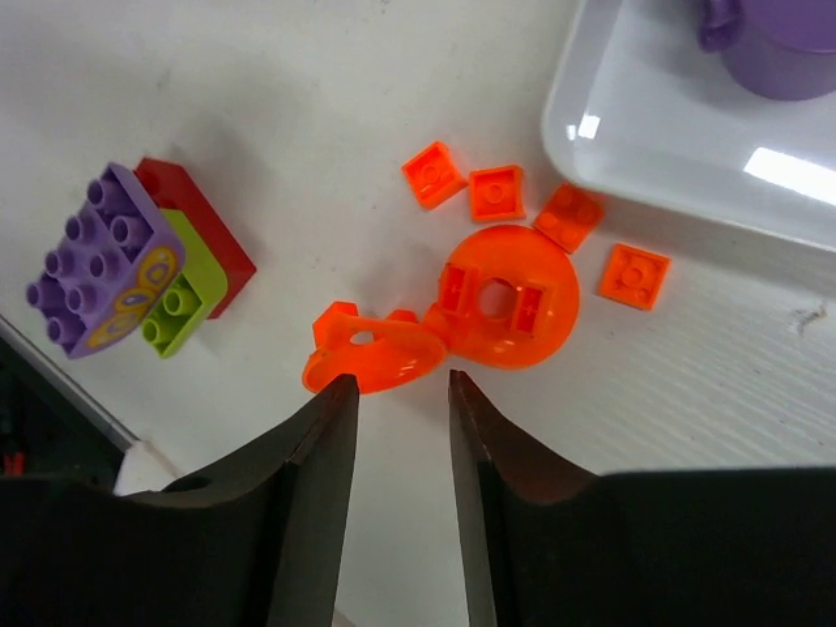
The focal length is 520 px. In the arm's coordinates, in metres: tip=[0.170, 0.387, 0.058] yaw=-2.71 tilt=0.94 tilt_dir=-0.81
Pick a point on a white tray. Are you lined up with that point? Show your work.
White tray: pixel (648, 123)
Spot straight below the gripper: (426, 377)
Offset right in the picture ≈ 0.067 m
Offset up in the picture ≈ 0.074 m
Picture right, in the arm's axes = (cos(yaw), sin(yaw)) = (cos(-2.71), sin(-2.71)) = (-0.908, -0.418)
Picture up, in the arm's axes = (-sin(yaw), cos(yaw)) = (0.418, -0.908)
Move = offset right × picture right + offset up × picture up = 0.067 × (-0.908, -0.418) + 0.074 × (0.418, -0.908) = (-0.030, -0.095) m
Target = tip + move = (0.170, 0.387) + (-0.030, -0.095) = (0.140, 0.292) m
Length of the move = √((-0.030)² + (-0.095)²) = 0.100 m
Lined up (within 0.02 m)? 0.100 ≥ 0.02, so no
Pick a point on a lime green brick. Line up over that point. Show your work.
Lime green brick: pixel (192, 294)
Spot straight below the gripper: (426, 377)
Offset right in the picture ≈ -0.077 m
Offset up in the picture ≈ 0.028 m
Picture right, in the arm's axes = (cos(yaw), sin(yaw)) = (cos(-2.71), sin(-2.71)) = (-0.908, -0.418)
Picture up, in the arm's axes = (-sin(yaw), cos(yaw)) = (0.418, -0.908)
Move = offset right × picture right + offset up × picture up = -0.077 × (-0.908, -0.418) + 0.028 × (0.418, -0.908) = (0.082, 0.007) m
Target = tip + move = (0.170, 0.387) + (0.082, 0.007) = (0.252, 0.394) m
Length of the move = √(0.082² + 0.007²) = 0.082 m
Lined up already (within 0.02 m)? 0.082 ≥ 0.02, so no
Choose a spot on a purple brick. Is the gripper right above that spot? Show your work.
Purple brick: pixel (118, 257)
Spot straight below the gripper: (426, 377)
Offset right in the picture ≈ -0.086 m
Offset up in the picture ≈ 0.040 m
Picture right, in the arm's axes = (cos(yaw), sin(yaw)) = (cos(-2.71), sin(-2.71)) = (-0.908, -0.418)
Picture up, in the arm's axes = (-sin(yaw), cos(yaw)) = (0.418, -0.908)
Move = offset right × picture right + offset up × picture up = -0.086 × (-0.908, -0.418) + 0.040 × (0.418, -0.908) = (0.095, 0.000) m
Target = tip + move = (0.170, 0.387) + (0.095, 0.000) = (0.265, 0.387) m
Length of the move = √(0.095² + 0.000²) = 0.095 m
Lined up (within 0.02 m)? 0.095 ≥ 0.02, so no
